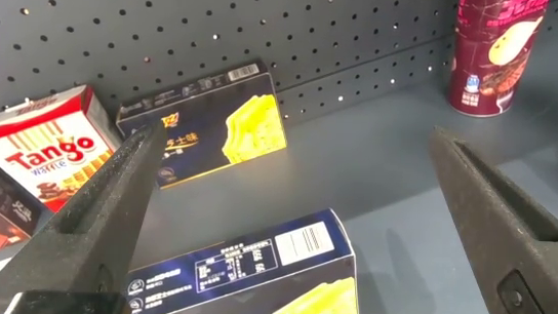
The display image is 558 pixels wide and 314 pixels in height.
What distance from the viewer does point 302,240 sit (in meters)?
0.186

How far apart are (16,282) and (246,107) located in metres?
0.291

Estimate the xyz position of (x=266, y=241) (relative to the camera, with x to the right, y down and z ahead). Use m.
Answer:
(-0.007, 0.047, 0.189)

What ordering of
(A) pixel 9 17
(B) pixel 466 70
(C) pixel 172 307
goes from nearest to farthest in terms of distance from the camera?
1. (C) pixel 172 307
2. (A) pixel 9 17
3. (B) pixel 466 70

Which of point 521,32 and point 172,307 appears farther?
point 521,32

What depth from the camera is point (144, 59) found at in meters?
0.317

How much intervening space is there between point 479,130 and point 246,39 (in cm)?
26.2

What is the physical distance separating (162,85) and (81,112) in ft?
0.281

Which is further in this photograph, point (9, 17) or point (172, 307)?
point (9, 17)

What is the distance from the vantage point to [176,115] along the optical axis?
32.4 centimetres

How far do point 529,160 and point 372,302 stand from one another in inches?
8.26

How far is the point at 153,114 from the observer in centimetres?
31.7

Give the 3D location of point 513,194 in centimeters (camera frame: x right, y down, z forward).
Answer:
(5.6, 0.9, 8.1)

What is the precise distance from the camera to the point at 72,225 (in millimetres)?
72

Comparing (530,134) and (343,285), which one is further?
(530,134)

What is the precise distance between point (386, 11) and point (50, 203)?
0.397 m

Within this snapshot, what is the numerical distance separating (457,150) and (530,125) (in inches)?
13.15

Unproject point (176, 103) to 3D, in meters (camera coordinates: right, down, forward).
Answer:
(-0.096, -0.051, 0.316)

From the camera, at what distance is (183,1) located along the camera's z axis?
0.965ft

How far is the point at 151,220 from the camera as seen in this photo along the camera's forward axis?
1.154 ft

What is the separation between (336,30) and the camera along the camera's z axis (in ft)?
1.162

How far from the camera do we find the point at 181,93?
326mm

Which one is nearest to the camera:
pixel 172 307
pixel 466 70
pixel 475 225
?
pixel 475 225
